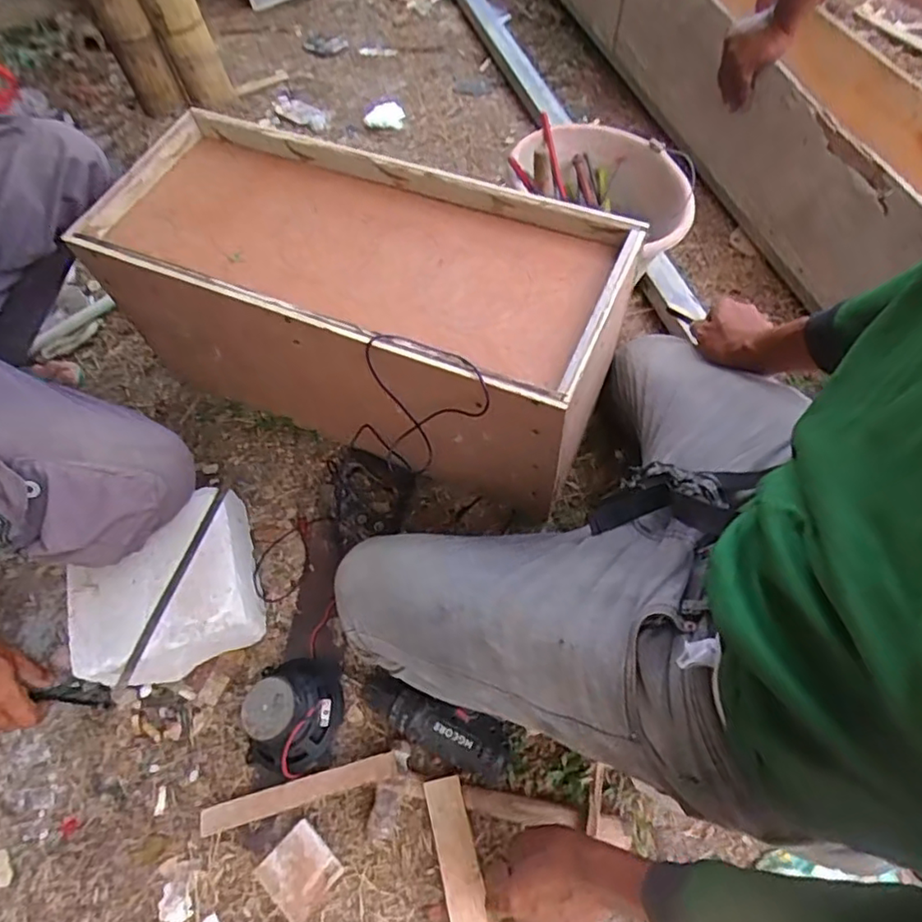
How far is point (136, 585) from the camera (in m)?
0.717
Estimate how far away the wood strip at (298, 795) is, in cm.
69.1
